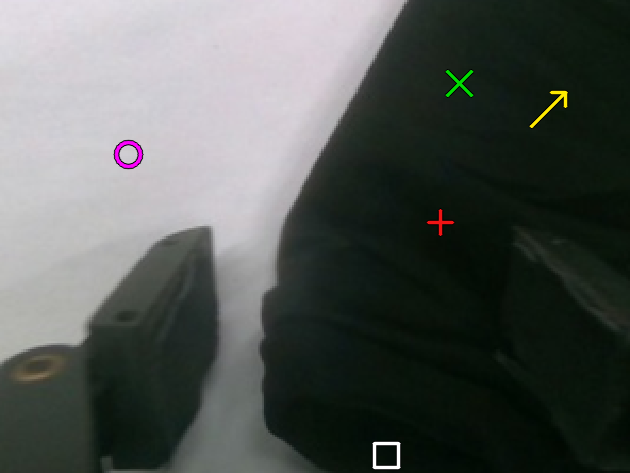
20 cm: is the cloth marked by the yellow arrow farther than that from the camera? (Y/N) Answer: N
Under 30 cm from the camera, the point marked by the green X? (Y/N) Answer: Y
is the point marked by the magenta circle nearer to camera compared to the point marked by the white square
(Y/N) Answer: N
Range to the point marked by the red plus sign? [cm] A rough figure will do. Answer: 10
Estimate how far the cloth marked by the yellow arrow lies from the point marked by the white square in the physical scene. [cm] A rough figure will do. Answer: 10
